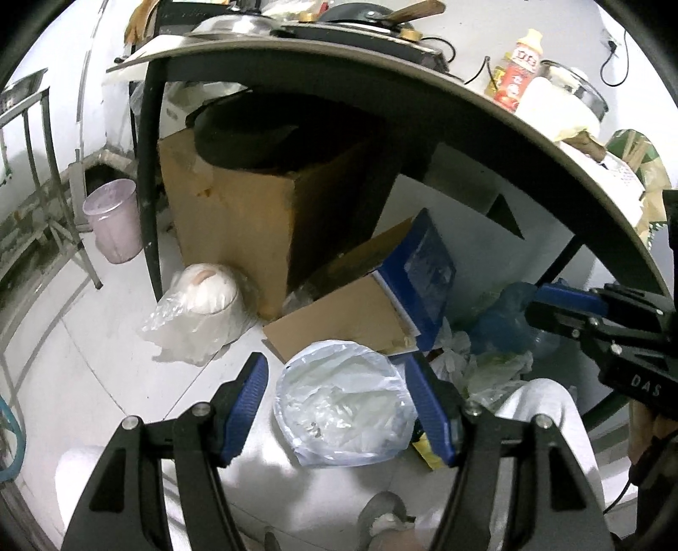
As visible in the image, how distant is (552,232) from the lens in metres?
0.683

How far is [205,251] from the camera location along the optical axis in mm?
686

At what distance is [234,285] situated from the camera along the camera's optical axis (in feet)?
2.035

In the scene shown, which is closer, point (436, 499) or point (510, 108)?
point (510, 108)

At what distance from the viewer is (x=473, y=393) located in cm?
46.0

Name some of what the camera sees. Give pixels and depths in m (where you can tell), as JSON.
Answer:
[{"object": "pink bin", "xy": [114, 221]}, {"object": "yellow wrapper", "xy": [428, 454]}, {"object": "blue-faced box", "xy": [423, 271], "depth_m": 0.461}, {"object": "plastic-wrapped white jar", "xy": [203, 296], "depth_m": 0.542}, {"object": "clear plastic liner", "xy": [343, 407]}, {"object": "large cardboard box", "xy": [237, 221], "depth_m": 0.534}]

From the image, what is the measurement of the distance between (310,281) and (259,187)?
0.352m

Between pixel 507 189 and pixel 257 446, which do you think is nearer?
pixel 257 446

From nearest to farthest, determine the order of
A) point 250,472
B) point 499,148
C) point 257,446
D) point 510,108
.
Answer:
point 499,148 → point 510,108 → point 250,472 → point 257,446

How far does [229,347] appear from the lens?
692 millimetres

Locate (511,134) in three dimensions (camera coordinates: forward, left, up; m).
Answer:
(0.144, -0.141, 0.124)

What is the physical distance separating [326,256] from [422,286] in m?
0.400

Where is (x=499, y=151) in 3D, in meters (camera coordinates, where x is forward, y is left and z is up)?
(0.169, -0.142, 0.119)

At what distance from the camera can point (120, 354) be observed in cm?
56.6

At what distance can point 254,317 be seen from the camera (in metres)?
0.759

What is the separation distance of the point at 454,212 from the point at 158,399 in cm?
87.9

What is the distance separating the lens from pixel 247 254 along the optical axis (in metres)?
0.614

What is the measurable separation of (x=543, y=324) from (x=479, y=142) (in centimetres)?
15.8
